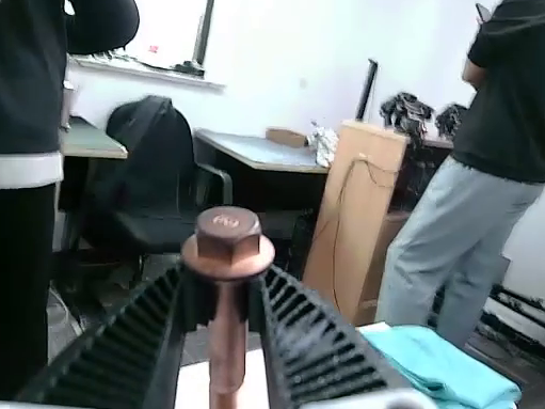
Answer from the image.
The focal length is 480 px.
camera-to-spot at (449,159) distance = 1.60m
the spot at (453,238) vs the spot at (21,14) farther = The spot at (453,238)
estimated 3D distance, the spot at (271,145) to the spot at (449,159) = 1.23m
proximity winner the spot at (114,201) vs the spot at (213,137) = The spot at (114,201)
estimated depth of the spot at (305,64) = 2.84m
range to the spot at (271,145) = 2.67m
d(the spot at (453,238), the spot at (305,64)) = 1.61m
